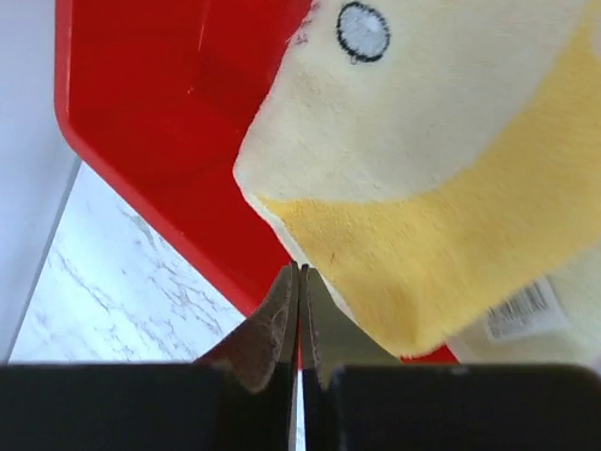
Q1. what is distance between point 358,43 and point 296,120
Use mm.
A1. Taking depth into account, point 358,43 and point 296,120 are 39 millimetres apart.

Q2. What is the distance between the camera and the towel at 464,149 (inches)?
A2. The camera sees the towel at 464,149 at a depth of 5.8 inches.

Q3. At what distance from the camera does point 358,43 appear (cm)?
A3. Along the camera's viewing axis, point 358,43 is 15.4 centimetres out.

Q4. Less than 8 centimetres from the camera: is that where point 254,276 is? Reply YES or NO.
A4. NO

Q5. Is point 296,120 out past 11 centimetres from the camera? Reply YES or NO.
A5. YES

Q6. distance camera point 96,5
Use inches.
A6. The depth of point 96,5 is 8.0 inches.

